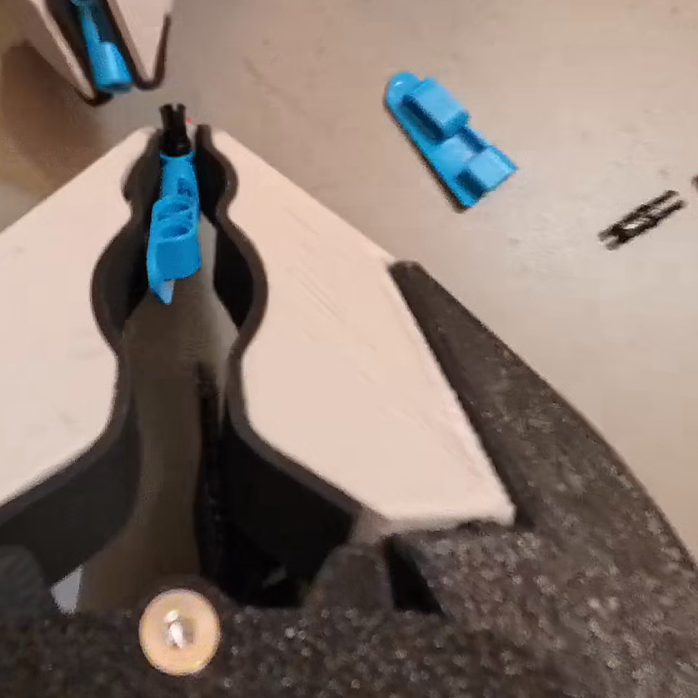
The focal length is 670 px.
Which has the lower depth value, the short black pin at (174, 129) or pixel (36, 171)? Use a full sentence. Comparing how far the short black pin at (174, 129) and pixel (36, 171) are from the camera, the nearer is the short black pin at (174, 129).
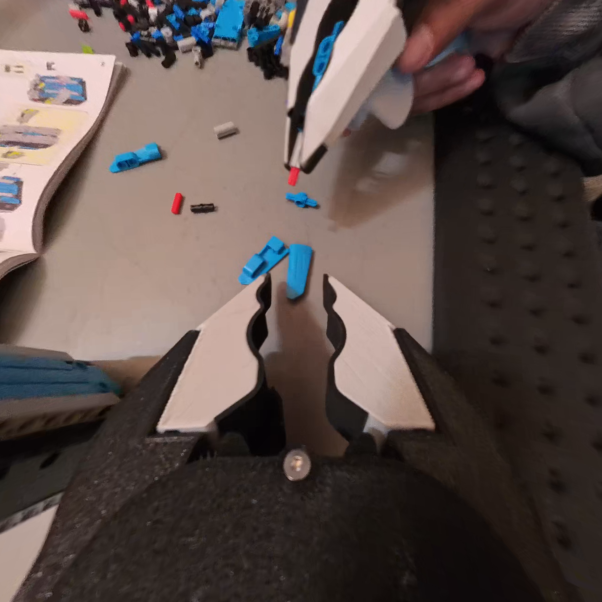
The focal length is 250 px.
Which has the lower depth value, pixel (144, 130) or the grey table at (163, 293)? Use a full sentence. Comparing how far pixel (144, 130) and the grey table at (163, 293) are from the camera, the nearer is the grey table at (163, 293).
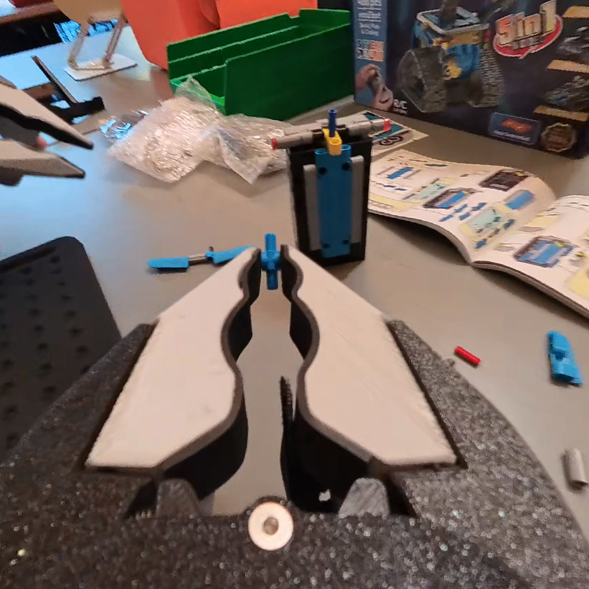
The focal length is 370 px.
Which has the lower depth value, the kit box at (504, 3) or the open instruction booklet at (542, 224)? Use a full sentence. Comparing how far the kit box at (504, 3) and the open instruction booklet at (542, 224) are from the camera, the nearer is the open instruction booklet.
